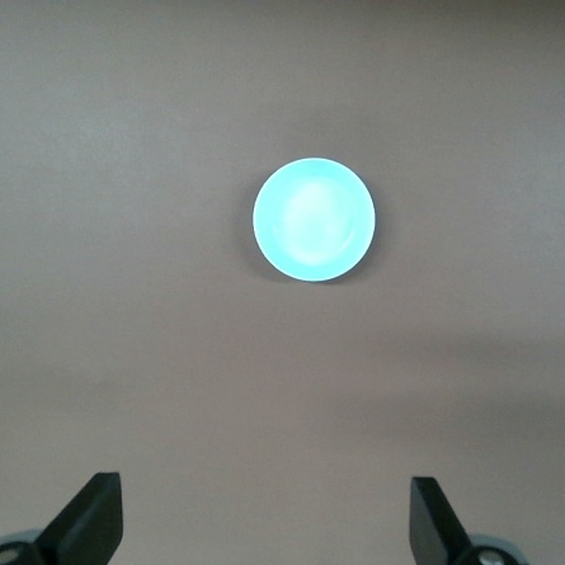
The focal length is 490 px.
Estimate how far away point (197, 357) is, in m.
0.559
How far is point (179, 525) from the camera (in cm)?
59.3
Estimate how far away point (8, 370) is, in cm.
56.7
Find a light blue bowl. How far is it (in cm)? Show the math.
Pixel: (315, 215)
Edges: (313, 159), (313, 281)
Span in the image = 281 - 159 = 122 px
Actual span ≈ 12.4 cm
Distance = focal length * actual span / span in the image = 490 * 12.4 / 122 = 49.8 cm
